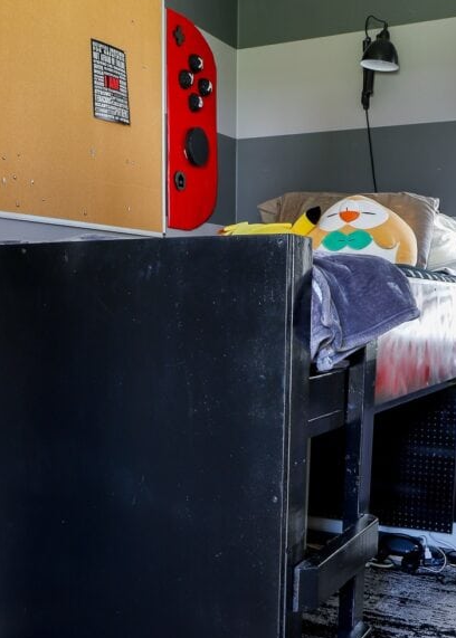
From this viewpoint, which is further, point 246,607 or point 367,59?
point 367,59

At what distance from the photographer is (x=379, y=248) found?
6.33 ft

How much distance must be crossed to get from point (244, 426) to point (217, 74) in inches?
84.4

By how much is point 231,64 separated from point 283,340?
2.25 metres

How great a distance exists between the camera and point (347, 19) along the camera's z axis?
2.89m

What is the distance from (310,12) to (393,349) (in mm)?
1865

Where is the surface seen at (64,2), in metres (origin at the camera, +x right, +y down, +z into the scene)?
(-0.45, -0.87, 2.12)

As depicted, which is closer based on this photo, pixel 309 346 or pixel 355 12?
pixel 309 346

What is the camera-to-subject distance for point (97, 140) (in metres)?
2.26

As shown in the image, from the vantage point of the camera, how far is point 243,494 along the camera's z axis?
112cm

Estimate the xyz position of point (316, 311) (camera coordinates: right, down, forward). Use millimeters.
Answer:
(138, -10, 1175)

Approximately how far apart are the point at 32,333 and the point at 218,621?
59 centimetres

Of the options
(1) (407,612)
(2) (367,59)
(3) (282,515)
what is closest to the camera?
(3) (282,515)

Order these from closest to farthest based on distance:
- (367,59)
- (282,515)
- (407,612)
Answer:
(282,515)
(407,612)
(367,59)

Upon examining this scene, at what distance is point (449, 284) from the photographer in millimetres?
2001

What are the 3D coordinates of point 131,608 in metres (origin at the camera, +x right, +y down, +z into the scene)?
(-0.16, 0.49, 1.22)

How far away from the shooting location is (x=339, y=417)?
4.40 ft

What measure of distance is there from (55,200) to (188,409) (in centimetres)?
112

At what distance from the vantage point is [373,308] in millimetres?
1251

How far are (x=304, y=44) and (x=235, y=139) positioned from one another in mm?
435

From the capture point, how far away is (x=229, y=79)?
10.0ft

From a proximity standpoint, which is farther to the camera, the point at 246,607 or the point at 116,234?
the point at 116,234

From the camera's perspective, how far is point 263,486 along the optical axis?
3.60 feet
